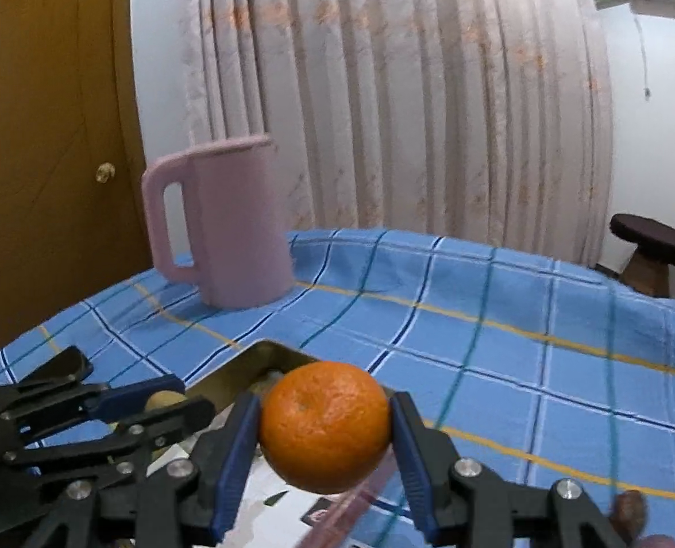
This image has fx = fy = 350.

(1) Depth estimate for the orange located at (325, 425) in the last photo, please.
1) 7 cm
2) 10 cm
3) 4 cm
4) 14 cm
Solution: 2
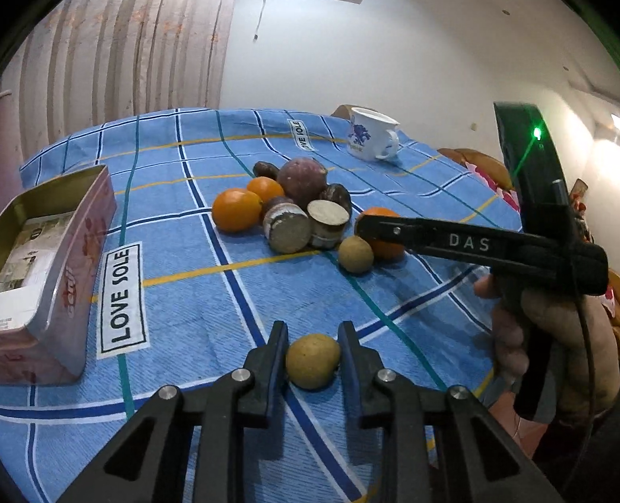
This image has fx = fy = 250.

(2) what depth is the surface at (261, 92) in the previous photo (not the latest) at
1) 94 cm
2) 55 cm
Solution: 1
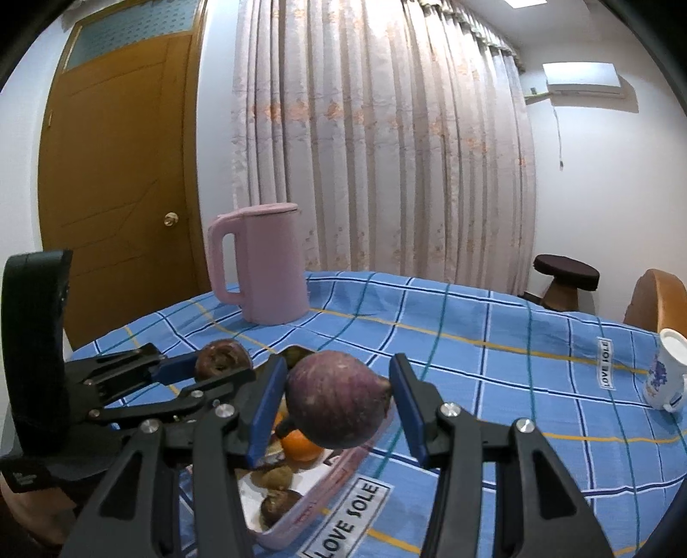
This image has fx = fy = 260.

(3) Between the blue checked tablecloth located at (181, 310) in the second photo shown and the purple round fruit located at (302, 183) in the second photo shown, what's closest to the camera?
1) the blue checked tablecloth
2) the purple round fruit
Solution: 1
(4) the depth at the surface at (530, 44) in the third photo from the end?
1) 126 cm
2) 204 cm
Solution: 1
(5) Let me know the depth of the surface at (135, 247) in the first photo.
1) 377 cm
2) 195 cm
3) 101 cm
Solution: 3
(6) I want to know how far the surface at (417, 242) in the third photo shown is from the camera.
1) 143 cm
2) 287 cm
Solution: 1
